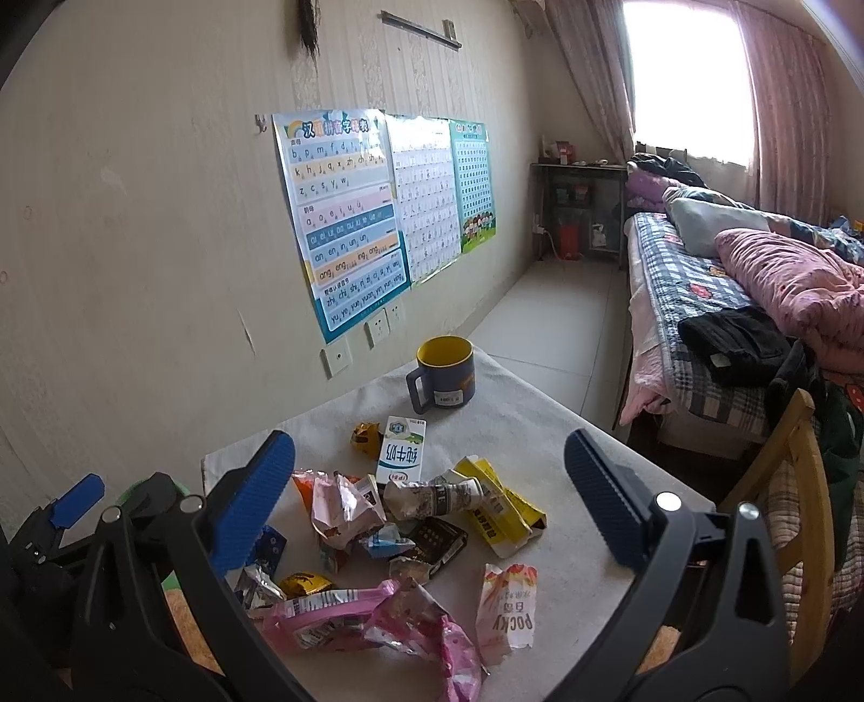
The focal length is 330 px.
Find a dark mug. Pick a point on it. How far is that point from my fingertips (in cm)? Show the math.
Where the fingertips would meet: at (433, 430), depth ≈ 12.9 cm
Dark mug: at (451, 352), depth ≈ 52.3 cm
Ahead = object depth - fingertip depth = 52.3 - 12.9 = 39.4 cm
Right of the fingertips ≈ 3.2 cm
Down from the fingertips ≈ -1.6 cm
Straight-line distance = √(ahead² + right² + down²) = √(39.4² + 3.2² + (-1.6)²) = 39.6 cm
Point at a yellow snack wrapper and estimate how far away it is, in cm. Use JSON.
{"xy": [505, 520], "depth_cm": 29.4}
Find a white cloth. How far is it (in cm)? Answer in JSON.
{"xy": [511, 425], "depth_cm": 45.7}
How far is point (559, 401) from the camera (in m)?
1.096
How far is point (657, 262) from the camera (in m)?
0.873
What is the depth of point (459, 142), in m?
1.198
